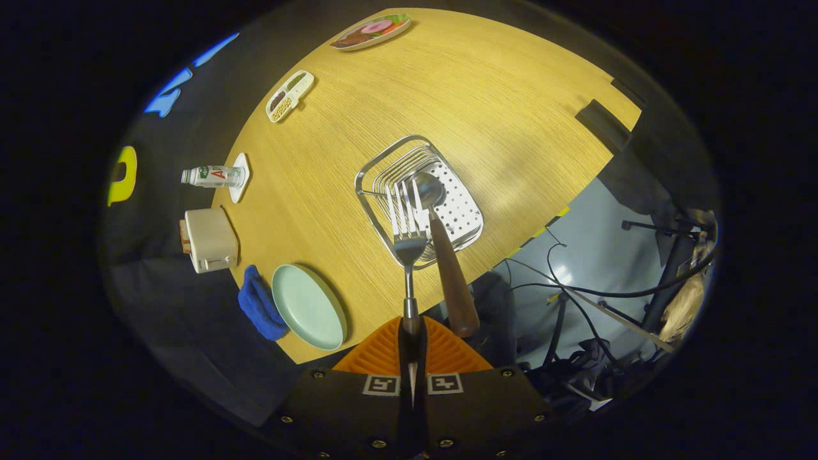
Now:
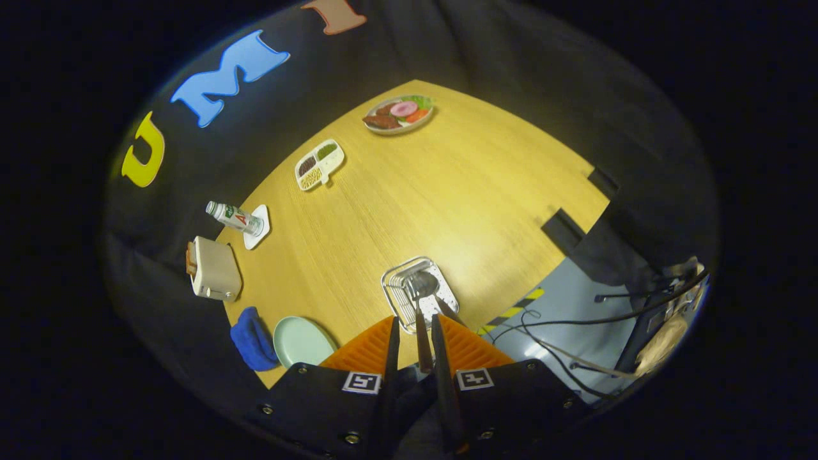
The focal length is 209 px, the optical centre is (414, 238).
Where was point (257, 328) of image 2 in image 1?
[258, 289]
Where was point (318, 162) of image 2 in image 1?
[288, 93]
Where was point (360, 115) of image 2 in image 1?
[329, 43]
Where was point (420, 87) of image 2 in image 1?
[394, 11]
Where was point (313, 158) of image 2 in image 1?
[283, 92]
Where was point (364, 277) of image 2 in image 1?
[352, 195]
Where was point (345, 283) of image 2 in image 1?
[331, 209]
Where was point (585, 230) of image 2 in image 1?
[629, 129]
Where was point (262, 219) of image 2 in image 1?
[243, 167]
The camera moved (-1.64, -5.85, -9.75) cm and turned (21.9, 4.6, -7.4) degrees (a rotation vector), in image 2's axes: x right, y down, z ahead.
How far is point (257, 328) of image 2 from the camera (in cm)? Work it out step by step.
Match in image 1: (258, 289)
Lens distortion: too large to triangulate
Estimated depth ≈ 37.9 cm
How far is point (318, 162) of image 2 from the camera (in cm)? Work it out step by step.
Match in image 1: (288, 93)
Lens distortion: too large to triangulate
Estimated depth ≈ 54.5 cm
